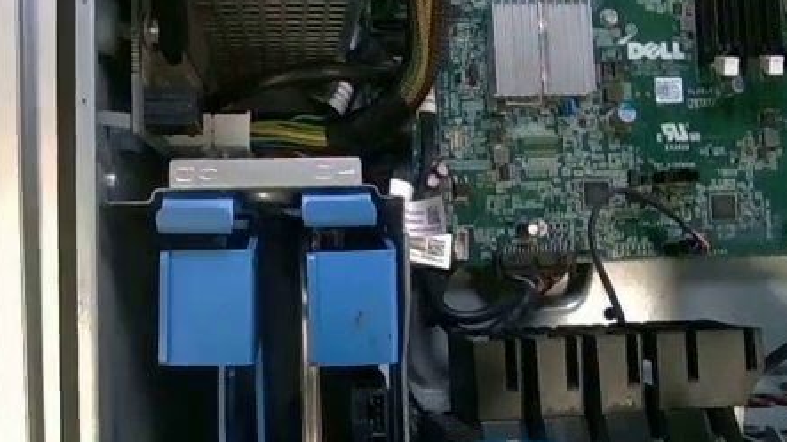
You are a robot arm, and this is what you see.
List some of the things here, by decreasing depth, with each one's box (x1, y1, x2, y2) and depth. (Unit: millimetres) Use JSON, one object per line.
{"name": "black cable bundle", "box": [416, 270, 538, 335], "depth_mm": 288}
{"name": "black cable bundle", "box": [208, 62, 396, 112], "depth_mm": 215}

